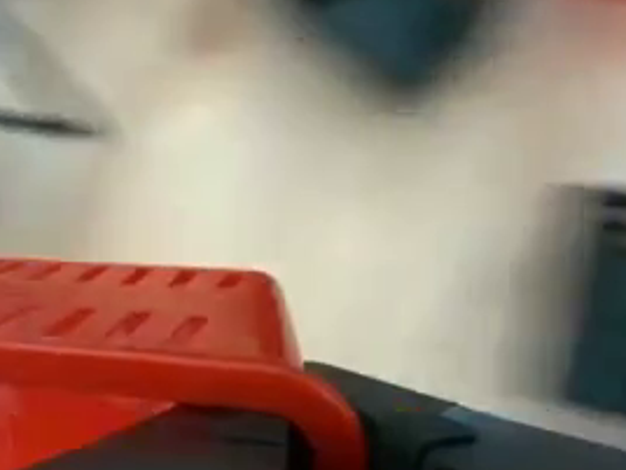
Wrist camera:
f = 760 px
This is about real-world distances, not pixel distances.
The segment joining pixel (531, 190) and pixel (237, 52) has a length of 23 centimetres.
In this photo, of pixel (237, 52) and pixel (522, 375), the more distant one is pixel (237, 52).
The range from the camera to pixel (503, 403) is 44 centimetres.
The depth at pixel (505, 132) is 50 centimetres.
